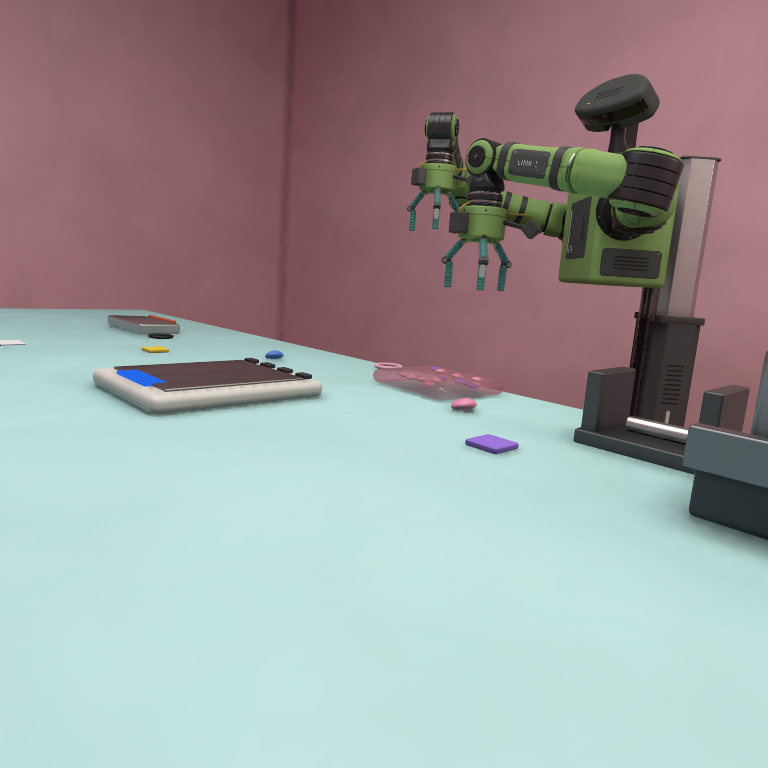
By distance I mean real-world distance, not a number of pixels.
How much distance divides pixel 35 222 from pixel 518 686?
3.07m

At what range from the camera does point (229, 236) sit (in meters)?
3.37

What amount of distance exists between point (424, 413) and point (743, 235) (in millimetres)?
1537

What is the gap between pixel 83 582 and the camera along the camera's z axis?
340 mm

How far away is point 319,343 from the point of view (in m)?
3.44

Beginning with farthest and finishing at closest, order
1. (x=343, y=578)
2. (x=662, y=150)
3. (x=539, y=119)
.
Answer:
1. (x=539, y=119)
2. (x=662, y=150)
3. (x=343, y=578)

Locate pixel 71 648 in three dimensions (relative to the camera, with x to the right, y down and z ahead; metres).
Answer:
(-0.150, 0.127, 0.283)

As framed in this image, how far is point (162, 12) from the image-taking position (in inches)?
114.83

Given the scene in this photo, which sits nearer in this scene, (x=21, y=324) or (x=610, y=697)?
(x=610, y=697)

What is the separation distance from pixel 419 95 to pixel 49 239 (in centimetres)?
185.1

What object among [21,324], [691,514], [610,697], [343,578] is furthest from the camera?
[21,324]

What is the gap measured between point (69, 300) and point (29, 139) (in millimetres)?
726

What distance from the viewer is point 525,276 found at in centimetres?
239.7

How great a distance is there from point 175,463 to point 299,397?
318 mm

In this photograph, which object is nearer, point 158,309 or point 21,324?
point 21,324

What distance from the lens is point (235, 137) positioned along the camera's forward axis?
3.29 m

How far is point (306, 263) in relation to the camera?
11.377 feet

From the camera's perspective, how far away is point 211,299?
3.37 metres

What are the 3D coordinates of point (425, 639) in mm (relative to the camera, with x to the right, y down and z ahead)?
(22, 134, 309)

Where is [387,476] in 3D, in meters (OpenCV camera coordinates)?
(0.003, 0.087, 0.554)

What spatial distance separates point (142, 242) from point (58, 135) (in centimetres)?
58.7

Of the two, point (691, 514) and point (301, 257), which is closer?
point (691, 514)

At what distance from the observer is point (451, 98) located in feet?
8.54
